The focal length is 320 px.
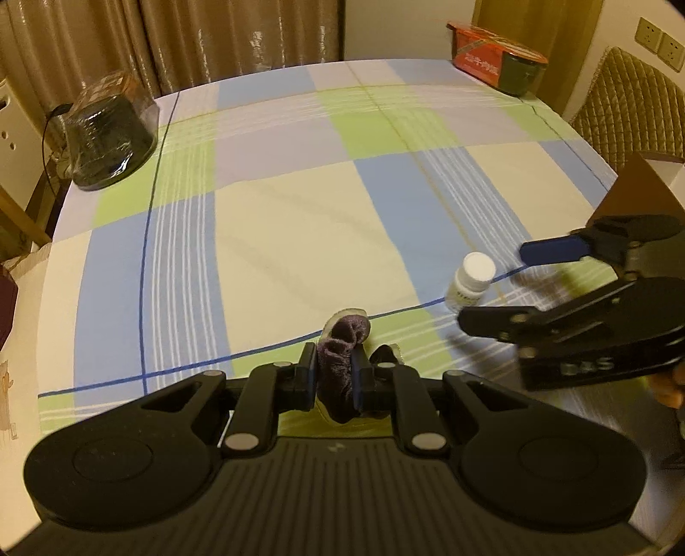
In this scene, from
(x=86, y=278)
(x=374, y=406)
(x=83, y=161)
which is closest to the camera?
(x=374, y=406)

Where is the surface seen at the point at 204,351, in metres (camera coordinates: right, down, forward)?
(-0.095, 0.057, 0.212)

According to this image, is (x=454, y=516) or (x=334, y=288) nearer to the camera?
(x=454, y=516)

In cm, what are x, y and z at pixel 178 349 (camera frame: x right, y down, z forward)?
(-11.7, 5.7, 21.1)

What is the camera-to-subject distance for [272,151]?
33.1 centimetres

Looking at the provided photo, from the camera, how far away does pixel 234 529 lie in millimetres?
36

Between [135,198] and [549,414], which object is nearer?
[549,414]

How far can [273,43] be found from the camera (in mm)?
1095

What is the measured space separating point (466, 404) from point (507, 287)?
8.09 inches

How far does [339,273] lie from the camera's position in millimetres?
250

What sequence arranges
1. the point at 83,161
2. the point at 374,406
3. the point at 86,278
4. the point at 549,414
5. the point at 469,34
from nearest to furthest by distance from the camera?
the point at 549,414 → the point at 374,406 → the point at 86,278 → the point at 83,161 → the point at 469,34

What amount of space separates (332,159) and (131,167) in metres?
0.24

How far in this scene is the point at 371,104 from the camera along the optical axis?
0.39m

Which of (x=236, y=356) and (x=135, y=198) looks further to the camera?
(x=135, y=198)

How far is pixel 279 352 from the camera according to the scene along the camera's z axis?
214 millimetres

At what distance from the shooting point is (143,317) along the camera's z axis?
8.79 inches

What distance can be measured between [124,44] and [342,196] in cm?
128.5

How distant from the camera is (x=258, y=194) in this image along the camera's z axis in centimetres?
29.4

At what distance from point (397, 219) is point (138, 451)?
0.870 ft

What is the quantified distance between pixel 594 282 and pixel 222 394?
0.34 m

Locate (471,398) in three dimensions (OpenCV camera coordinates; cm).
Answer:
(3.7, 3.4, 7.7)

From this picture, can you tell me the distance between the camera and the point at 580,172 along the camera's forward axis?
0.34 metres

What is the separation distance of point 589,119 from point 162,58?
60.79 inches
